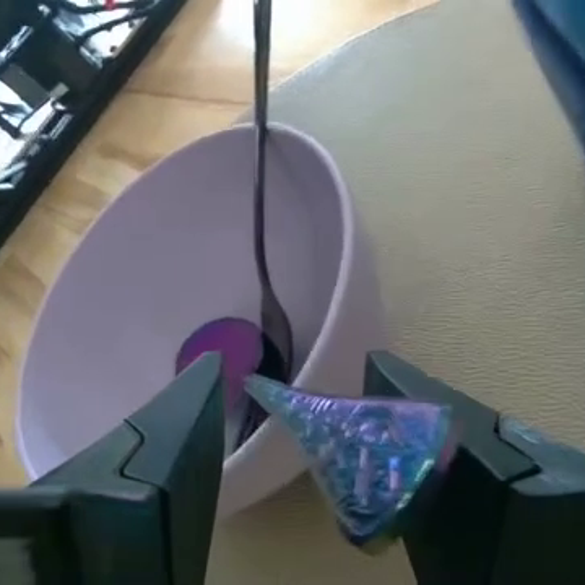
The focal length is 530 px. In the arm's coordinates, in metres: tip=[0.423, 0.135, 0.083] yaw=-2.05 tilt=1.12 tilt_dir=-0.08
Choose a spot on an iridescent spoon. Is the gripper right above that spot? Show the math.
Iridescent spoon: pixel (376, 441)
Spot straight below the gripper: (468, 476)
Offset right in the picture ≈ 0.022 m, after correcting for the viewing angle (in raw pixels, the point is left of the landing spot)
Offset up in the picture ≈ -0.022 m, after correcting for the viewing angle (in raw pixels, the point is above the landing spot)
Picture right, in the arm's axes = (cos(yaw), sin(yaw)) = (cos(-2.05), sin(-2.05)) = (-0.461, -0.887)
Picture up, in the arm's axes = (-sin(yaw), cos(yaw)) = (0.887, -0.461)
Move = offset right × picture right + offset up × picture up = 0.022 × (-0.461, -0.887) + (-0.022) × (0.887, -0.461) = (-0.030, -0.009) m
New position = tip + move = (0.423, 0.135) + (-0.030, -0.009) = (0.393, 0.126) m
Distance to move = √((-0.030)² + (-0.009)²) = 0.031 m
Lined up (within 0.02 m)? 0.031 ≥ 0.02, so no
